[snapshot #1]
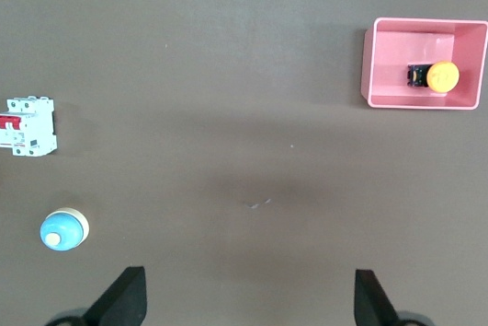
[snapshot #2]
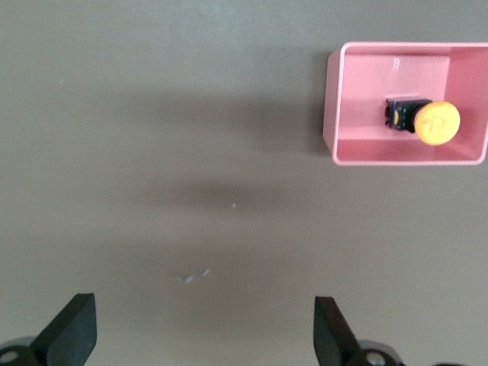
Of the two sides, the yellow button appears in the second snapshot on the right.
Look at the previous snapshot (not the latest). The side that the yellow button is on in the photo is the right.
